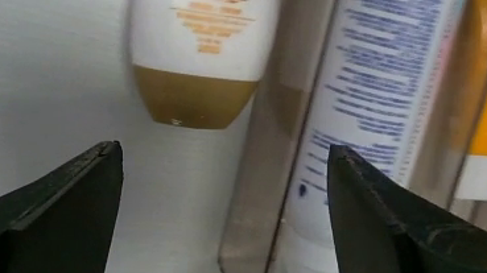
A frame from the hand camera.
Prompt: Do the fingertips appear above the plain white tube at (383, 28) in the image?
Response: No.

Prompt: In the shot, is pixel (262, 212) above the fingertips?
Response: No.

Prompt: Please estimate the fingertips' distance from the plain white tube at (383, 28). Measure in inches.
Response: About 2.9 in.

